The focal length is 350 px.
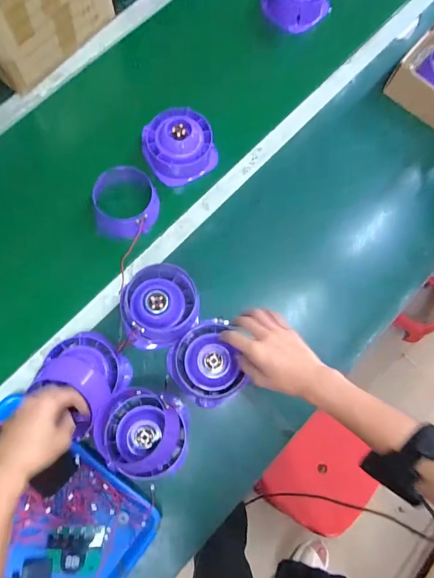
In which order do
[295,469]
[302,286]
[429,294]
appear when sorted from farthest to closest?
[429,294] → [295,469] → [302,286]

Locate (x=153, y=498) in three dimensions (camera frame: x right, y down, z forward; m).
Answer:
(-0.107, 0.352, 0.552)

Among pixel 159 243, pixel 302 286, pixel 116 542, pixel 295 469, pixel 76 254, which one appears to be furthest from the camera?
pixel 76 254

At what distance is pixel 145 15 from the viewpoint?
847mm

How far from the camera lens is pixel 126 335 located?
2.040ft

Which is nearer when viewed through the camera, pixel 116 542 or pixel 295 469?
pixel 116 542

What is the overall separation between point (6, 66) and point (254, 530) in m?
1.393

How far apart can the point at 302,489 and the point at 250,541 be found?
1.362 feet

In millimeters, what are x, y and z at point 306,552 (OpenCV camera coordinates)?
(296, 881, 1107)

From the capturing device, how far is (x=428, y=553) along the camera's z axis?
107.4 cm

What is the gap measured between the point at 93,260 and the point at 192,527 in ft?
2.506

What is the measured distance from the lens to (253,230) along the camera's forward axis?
756 mm

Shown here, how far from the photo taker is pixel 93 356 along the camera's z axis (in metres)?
0.560

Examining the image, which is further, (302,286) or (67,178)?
(67,178)

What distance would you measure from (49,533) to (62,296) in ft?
2.141

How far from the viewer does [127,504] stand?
53.8 centimetres

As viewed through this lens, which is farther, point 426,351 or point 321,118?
point 426,351

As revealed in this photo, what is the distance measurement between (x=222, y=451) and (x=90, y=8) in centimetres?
91.2

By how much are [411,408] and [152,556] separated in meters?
1.171

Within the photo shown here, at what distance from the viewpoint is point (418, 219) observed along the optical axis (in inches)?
29.17

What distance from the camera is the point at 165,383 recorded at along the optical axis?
608 mm

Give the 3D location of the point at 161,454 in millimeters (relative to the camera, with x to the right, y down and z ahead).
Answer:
(-87, 260, 520)

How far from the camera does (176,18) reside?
908 millimetres
